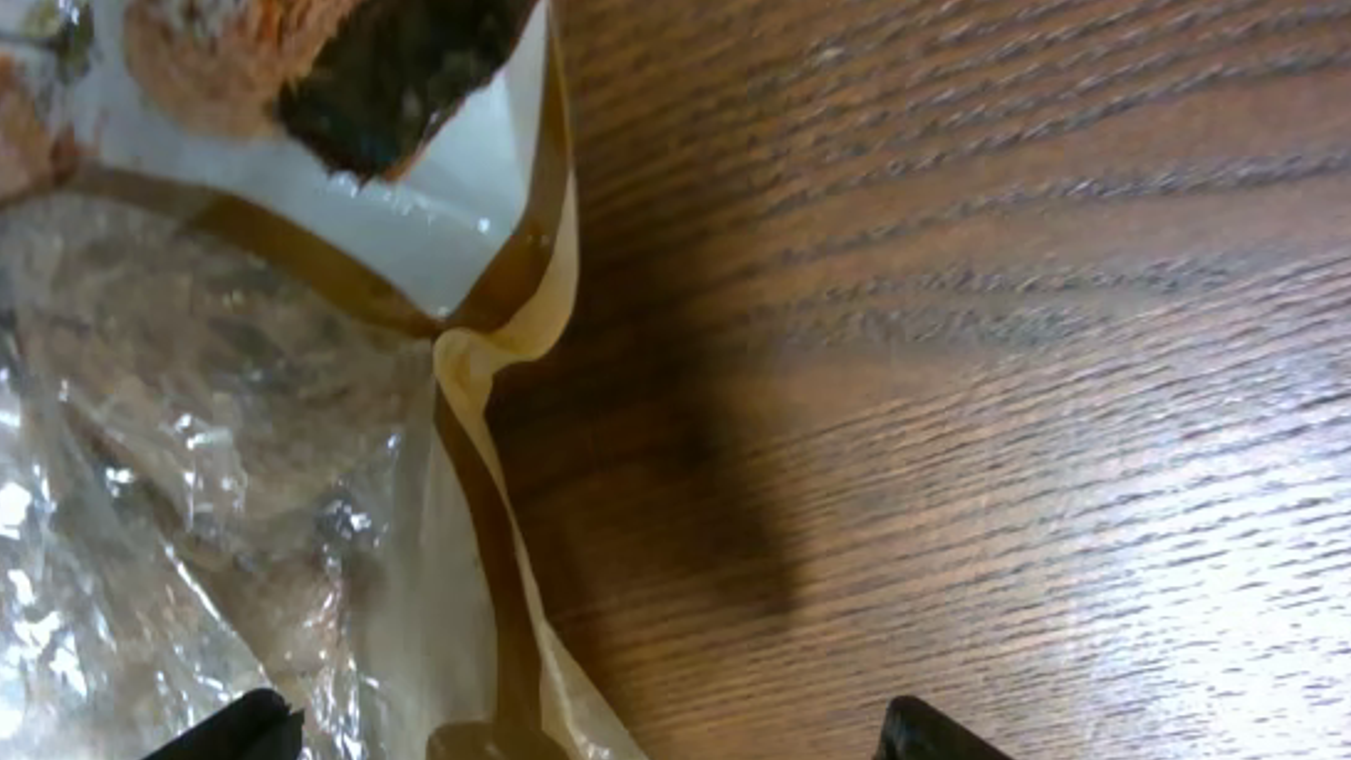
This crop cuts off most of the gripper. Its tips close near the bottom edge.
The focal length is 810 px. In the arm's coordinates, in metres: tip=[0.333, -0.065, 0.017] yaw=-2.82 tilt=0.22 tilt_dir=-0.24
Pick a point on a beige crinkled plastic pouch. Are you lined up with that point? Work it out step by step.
Beige crinkled plastic pouch: pixel (189, 233)
Where the gripper would land: (614, 621)
Error right in the image ≈ -0.051 m
Error up in the image ≈ 0.056 m
Image right, in the arm's axes = (cos(yaw), sin(yaw)) = (cos(-2.82), sin(-2.82)) = (-0.949, -0.316)
Image up, in the arm's axes = (-sin(yaw), cos(yaw)) = (0.316, -0.949)
Move = error right × image right + error up × image up = -0.051 × (-0.949, -0.316) + 0.056 × (0.316, -0.949) = (0.066, -0.037) m
Goal = tip + move = (0.333, -0.065) + (0.066, -0.037) = (0.399, -0.102) m
Length of the move = √(0.066² + (-0.037)²) = 0.076 m
Lined up (within 0.02 m)? 0.076 ≥ 0.02, so no
